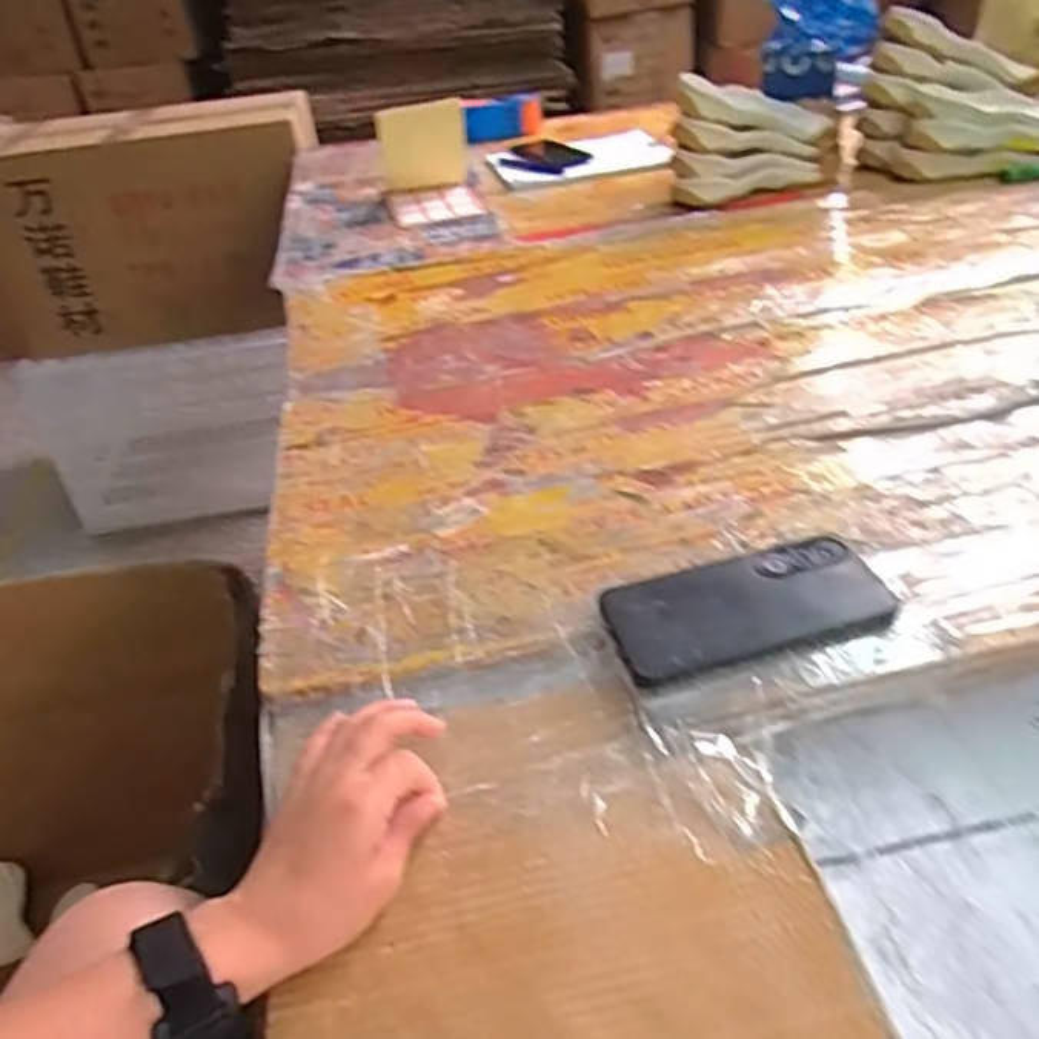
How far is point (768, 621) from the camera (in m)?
0.520
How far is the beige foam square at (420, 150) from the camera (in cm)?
123.4
